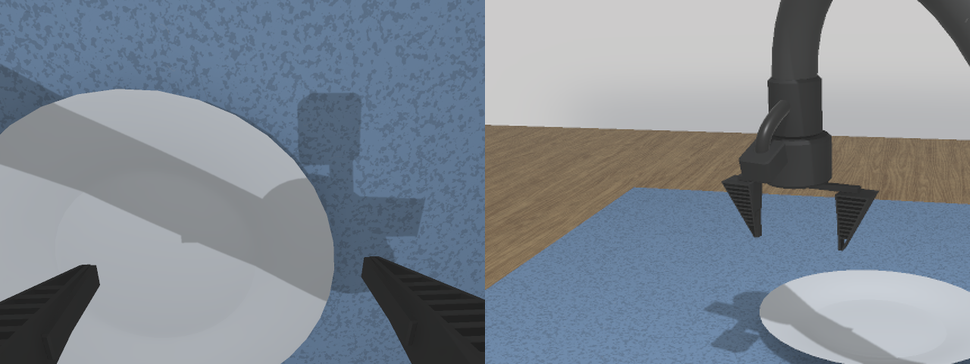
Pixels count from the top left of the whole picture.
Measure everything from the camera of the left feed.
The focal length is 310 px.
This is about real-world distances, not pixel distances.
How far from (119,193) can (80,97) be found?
0.07 m

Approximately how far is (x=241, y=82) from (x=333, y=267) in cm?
14.3

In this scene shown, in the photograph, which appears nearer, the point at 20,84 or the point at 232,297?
the point at 20,84

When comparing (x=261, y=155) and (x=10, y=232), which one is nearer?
(x=261, y=155)

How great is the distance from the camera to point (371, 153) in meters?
0.22

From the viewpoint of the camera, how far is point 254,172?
0.670ft

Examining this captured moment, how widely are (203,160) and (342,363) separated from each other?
23.5cm

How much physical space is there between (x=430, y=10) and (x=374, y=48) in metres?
0.04

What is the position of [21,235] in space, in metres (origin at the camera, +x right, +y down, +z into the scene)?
(-0.156, 0.038, 0.221)

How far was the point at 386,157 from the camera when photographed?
218mm

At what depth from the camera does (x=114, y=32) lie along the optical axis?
0.605 ft

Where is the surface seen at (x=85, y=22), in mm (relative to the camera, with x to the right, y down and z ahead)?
(-91, -93, 182)

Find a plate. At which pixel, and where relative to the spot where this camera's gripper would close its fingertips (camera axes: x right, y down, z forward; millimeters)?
(164, 229), offset (-53, 4, 122)

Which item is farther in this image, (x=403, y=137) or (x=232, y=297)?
(x=232, y=297)

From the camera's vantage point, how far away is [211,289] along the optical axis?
25.1cm

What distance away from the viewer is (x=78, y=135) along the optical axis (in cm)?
19.1

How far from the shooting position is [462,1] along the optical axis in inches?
7.21

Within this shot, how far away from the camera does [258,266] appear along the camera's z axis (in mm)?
243
